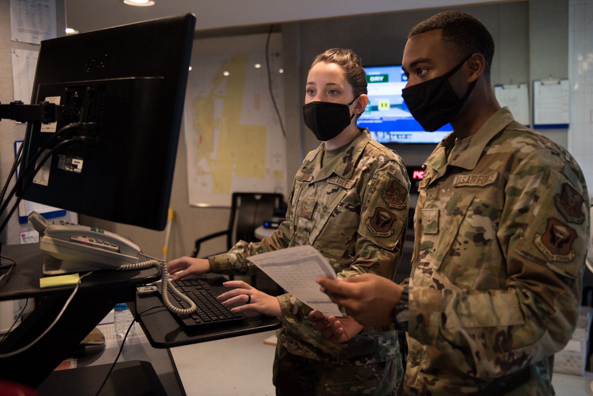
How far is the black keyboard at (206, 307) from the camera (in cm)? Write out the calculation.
Opposite edges: (181, 323), (254, 313)
True span ≈ 17.3 cm
Span in pixels = sqrt((254 - 181)^2 + (323 - 313)^2) = 74 px
Focal length ≈ 450 px
Distance from the camera = focal length * true span / span in pixels = 450 * 17.3 / 74 = 105.2 cm
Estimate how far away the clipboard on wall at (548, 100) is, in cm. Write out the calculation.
Opposite edges: (551, 79), (551, 128)
True span ≈ 34.1 cm
Span in pixels = 128 - 79 = 49 px
Distance from the camera = focal length * true span / span in pixels = 450 * 34.1 / 49 = 313.2 cm
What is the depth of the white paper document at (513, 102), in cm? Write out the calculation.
Opposite edges: (524, 82), (524, 125)
True span ≈ 31.0 cm
Span in pixels = 125 - 82 = 43 px
Distance from the camera = focal length * true span / span in pixels = 450 * 31.0 / 43 = 324.4 cm
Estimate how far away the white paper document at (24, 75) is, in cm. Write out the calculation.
Opposite edges: (24, 49), (18, 100)
True span ≈ 21.4 cm
Span in pixels = sqrt((24 - 18)^2 + (100 - 49)^2) = 51 px
Distance from the camera = focal length * true span / span in pixels = 450 * 21.4 / 51 = 188.8 cm
